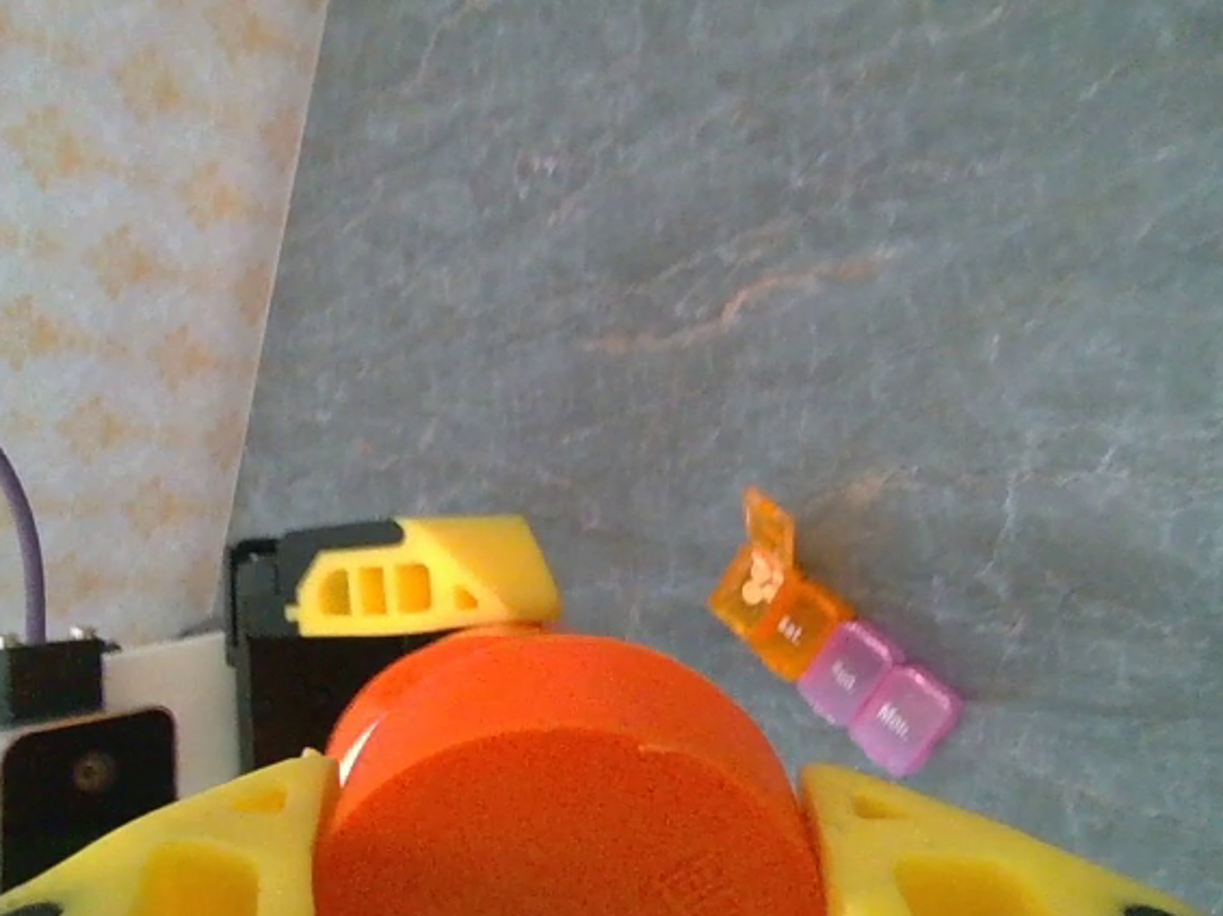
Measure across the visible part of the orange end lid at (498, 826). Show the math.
True span ≈ 4.2 cm
Endpoints: (325, 826), (806, 826)
Span in pixels = 806 - 325 = 481 px
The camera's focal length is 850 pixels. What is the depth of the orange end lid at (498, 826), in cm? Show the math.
Distance from the camera = focal length * true span / span in pixels = 850 * 4.2 / 481 = 7.4 cm
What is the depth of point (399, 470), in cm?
59.4
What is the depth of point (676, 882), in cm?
7.2
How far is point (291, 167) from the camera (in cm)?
77.7
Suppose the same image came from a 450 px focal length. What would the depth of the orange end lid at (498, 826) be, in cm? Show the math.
Distance from the camera = focal length * true span / span in pixels = 450 * 4.2 / 481 = 3.9 cm
